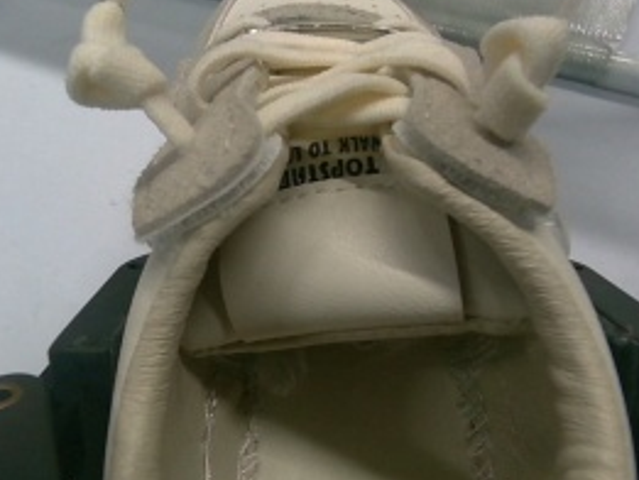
Could you figure out which of the spot at 64,108 and the spot at 113,478 is farther away?
the spot at 64,108
how far away is the spot at 422,106 from the camera in this shot
71 mm
Depth reading at the spot at 292,471?
78 mm
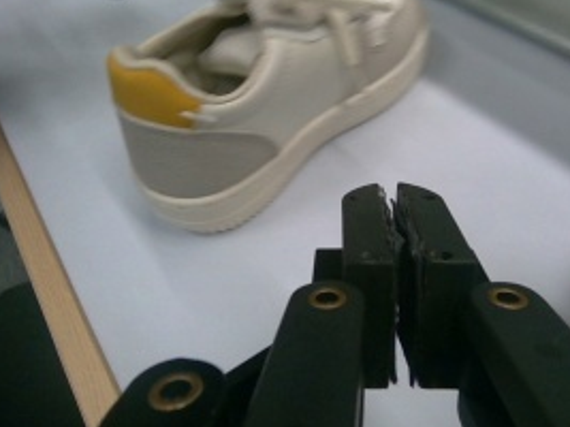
Could you figure out which of the spot at 20,385 and the spot at 312,54 is farther away?
the spot at 20,385
how far away is the spot at 346,289 from the camera in this shot
72 mm
Depth reading at the spot at 95,295?
194 mm
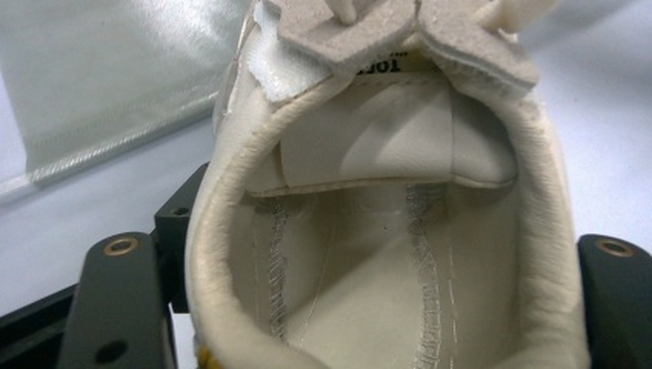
Could you figure out which of the spot at 572,34 and the spot at 294,249 is farther away?
the spot at 572,34
how far away is the spot at 40,117 from the camera in this shot
183 mm
Depth reading at the spot at 3,248?
151 mm
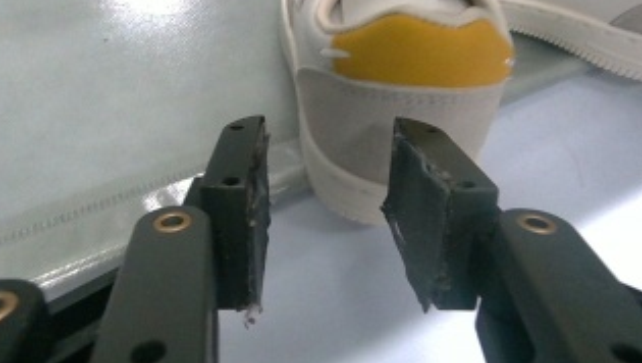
Could you figure out which of the spot at 9,60 and the spot at 479,88 is farther away?
the spot at 9,60
how far away is the spot at 45,237 from the camera in this shot
147 mm
Depth reading at the spot at 380,292?
158 mm
